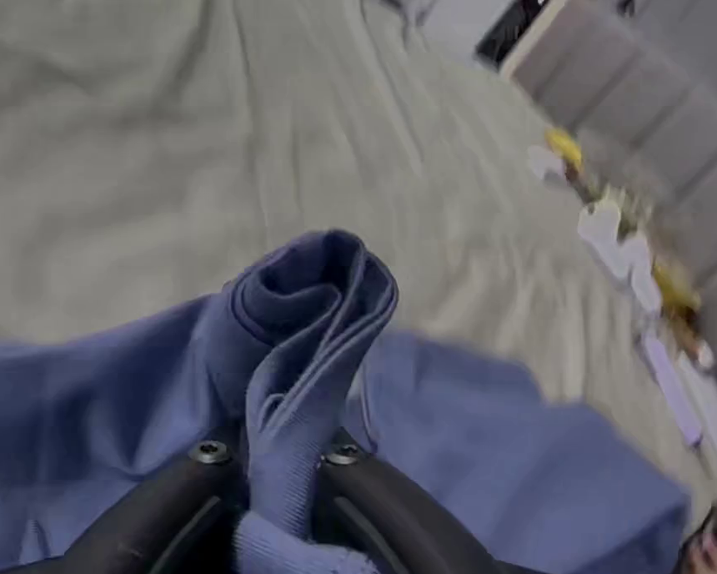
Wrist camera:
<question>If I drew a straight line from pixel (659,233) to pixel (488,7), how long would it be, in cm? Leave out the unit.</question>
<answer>242.1</answer>
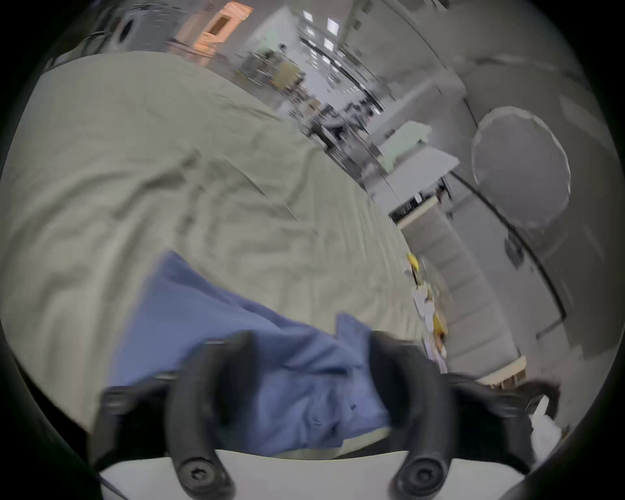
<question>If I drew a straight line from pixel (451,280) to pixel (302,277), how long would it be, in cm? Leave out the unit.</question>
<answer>94.1</answer>
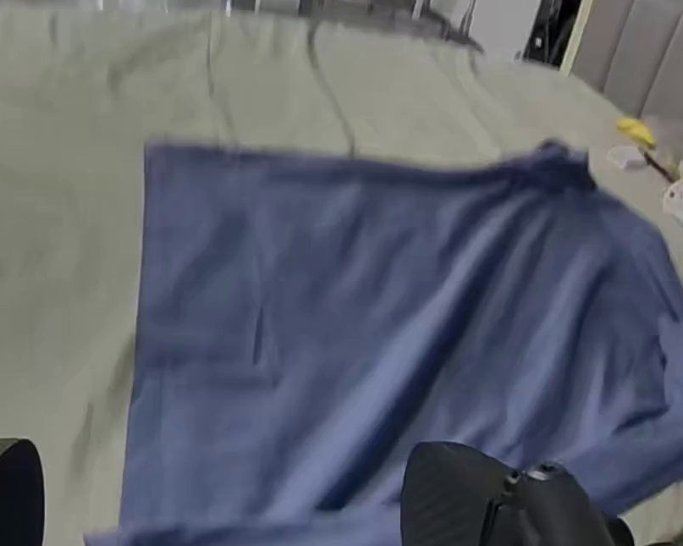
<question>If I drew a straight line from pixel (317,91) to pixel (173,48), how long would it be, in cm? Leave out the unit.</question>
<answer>26.6</answer>
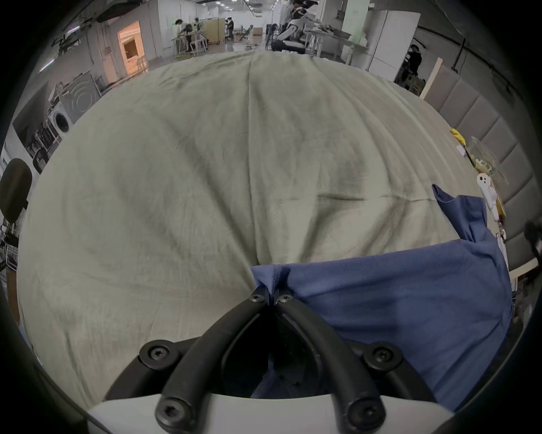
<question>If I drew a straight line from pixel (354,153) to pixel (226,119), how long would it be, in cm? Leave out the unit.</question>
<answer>13.8</answer>
